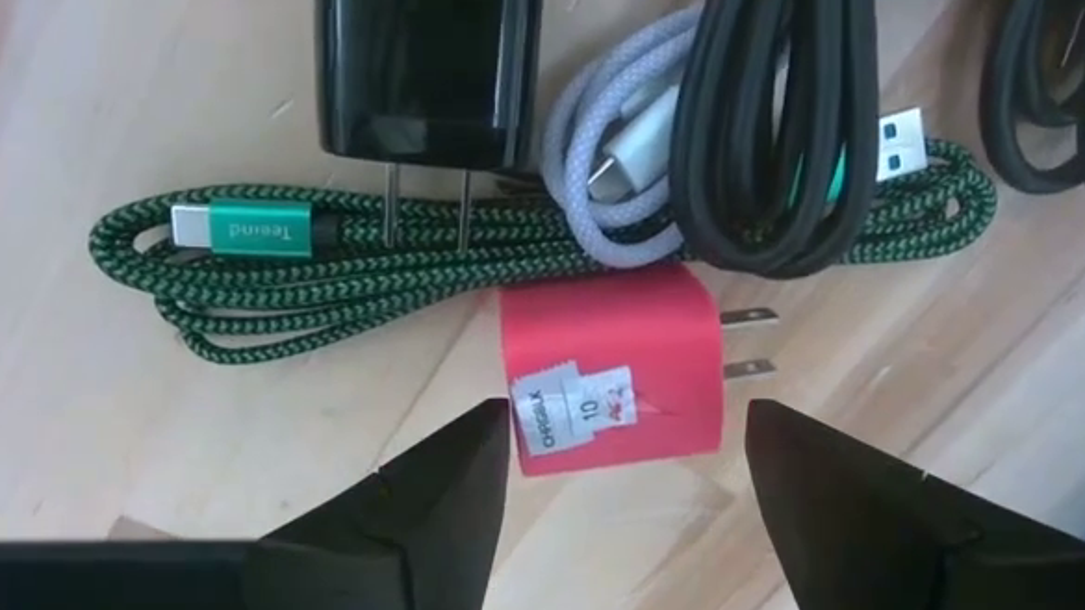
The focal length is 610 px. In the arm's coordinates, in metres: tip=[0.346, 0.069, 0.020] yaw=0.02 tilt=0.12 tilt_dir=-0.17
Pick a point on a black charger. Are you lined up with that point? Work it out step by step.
Black charger: pixel (429, 41)
Going straight down, the gripper lands at: (632, 421)
Offset right in the picture ≈ -0.031 m
Offset up in the picture ≈ 0.063 m
Picture right, in the arm's axes = (cos(yaw), sin(yaw)) = (cos(0.02), sin(0.02)) = (1.000, 0.020)
Picture up, in the arm's axes = (-sin(yaw), cos(yaw)) = (-0.020, 1.000)
Move = offset right · picture right + offset up · picture up = -0.031 · (1.000, 0.020) + 0.063 · (-0.020, 1.000) = (-0.032, 0.062) m
New position = tip + move = (0.346, 0.069) + (-0.032, 0.062) = (0.314, 0.131) m
Length of the move = √((-0.032)² + 0.062²) = 0.070 m
Lined up (within 0.02 m)? 0.070 ≥ 0.02, so no
